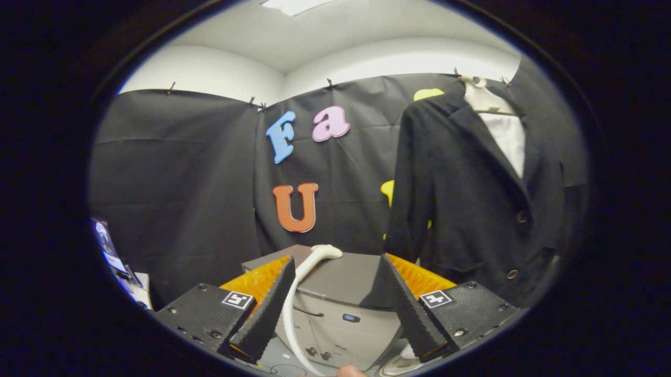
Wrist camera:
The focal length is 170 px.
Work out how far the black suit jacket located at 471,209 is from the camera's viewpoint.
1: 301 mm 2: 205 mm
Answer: 2: 205 mm
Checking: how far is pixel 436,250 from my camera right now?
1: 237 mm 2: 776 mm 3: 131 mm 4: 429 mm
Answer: 1: 237 mm
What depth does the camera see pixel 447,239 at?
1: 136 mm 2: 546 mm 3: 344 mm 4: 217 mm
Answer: 4: 217 mm
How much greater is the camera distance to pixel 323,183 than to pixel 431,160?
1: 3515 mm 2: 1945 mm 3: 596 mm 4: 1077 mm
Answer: 3: 596 mm
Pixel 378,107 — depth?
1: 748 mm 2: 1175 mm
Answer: 1: 748 mm
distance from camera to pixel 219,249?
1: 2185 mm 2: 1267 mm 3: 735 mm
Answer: 3: 735 mm
